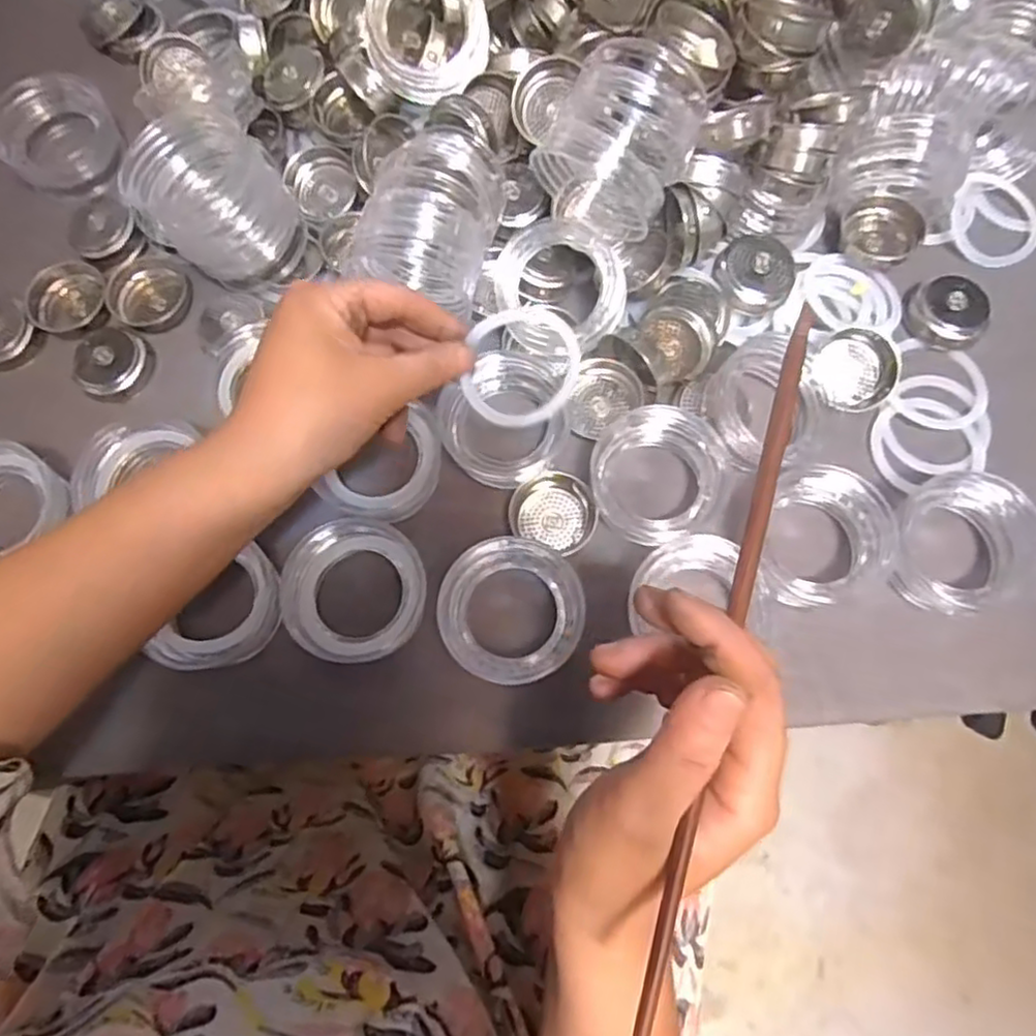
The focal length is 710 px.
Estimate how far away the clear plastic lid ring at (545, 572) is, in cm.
34.7
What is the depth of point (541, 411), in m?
0.334
